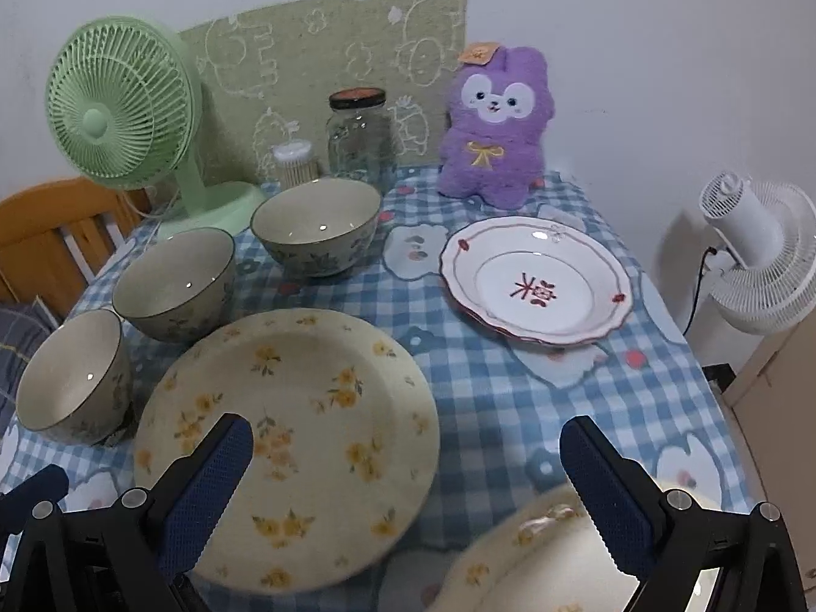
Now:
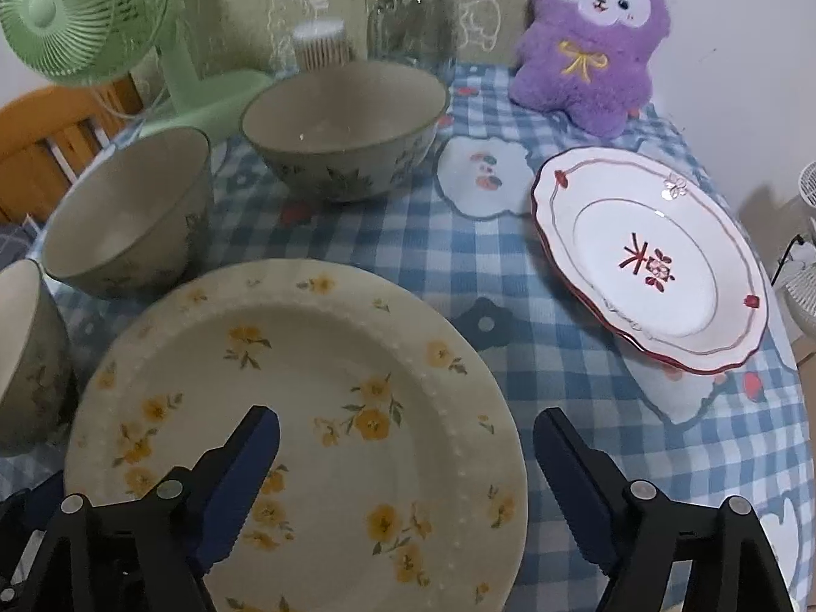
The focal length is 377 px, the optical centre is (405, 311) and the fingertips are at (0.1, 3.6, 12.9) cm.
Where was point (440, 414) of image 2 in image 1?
[382, 382]
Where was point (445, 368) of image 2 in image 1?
[384, 356]
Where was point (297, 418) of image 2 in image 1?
[299, 401]
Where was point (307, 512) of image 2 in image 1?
[307, 455]
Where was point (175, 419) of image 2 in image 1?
[217, 410]
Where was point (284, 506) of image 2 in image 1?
[292, 453]
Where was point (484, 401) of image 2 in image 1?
[407, 370]
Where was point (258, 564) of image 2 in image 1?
[274, 491]
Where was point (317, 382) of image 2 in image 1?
[311, 378]
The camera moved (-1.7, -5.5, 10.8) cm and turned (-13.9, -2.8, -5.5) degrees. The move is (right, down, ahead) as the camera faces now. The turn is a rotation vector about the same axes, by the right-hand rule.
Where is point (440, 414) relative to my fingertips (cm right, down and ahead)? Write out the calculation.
Same point in image 1: (382, 382)
Lens distortion: small
Without the rotation = (382, 382) rotated by (13.9, 2.8, 5.5) degrees = (399, 288)
Disparity in y = 288 - 414 = -126 px
Pixels from centre = 288 - 311 = -23 px
Depth = (focal length · move down - pixels from centre · move ahead) / disparity = (377 · (-5.5) - (-23) · 10.8) / (-126) = (-2073.5 - (-248.4)) / (-126) = -1825.1 / (-126) = 14.5 cm
Right of the camera = (x - centre x) · depth / focal length = (440 - 405) · 14.5 / 377 = 1.3 cm
Down from the camera = (y - centre y) · depth / focal length = (414 - 311) · 14.5 / 377 = 4.0 cm
Offset = (right, down, depth) - fingertips = (1.3, 4.0, 14.5) - (0.1, 3.6, 12.9) = (1.2, 0.4, 1.6) cm
Would closing now pinch that exact spot? maybe
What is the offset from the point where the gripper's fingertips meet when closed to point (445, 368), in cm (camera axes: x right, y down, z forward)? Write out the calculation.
Same point in image 1: (384, 356)
Lens distortion: small
Without the rotation = (384, 356) rotated by (13.9, 2.8, 5.5) degrees = (403, 263)
Disparity in y = 263 - 368 = -105 px
Pixels from centre = 263 - 311 = -48 px
Depth = (focal length · move down - pixels from centre · move ahead) / disparity = (377 · (-5.5) - (-48) · 10.8) / (-105) = (-2073.5 - (-518.4)) / (-105) = -1555.1 / (-105) = 14.8 cm
Right of the camera = (x - centre x) · depth / focal length = (445 - 405) · 14.8 / 377 = 1.6 cm
Down from the camera = (y - centre y) · depth / focal length = (368 - 311) · 14.8 / 377 = 2.2 cm
Offset = (right, down, depth) - fingertips = (1.6, 2.2, 14.8) - (0.1, 3.6, 12.9) = (1.5, -1.4, 1.9) cm
Would closing now pinch that exact spot? no
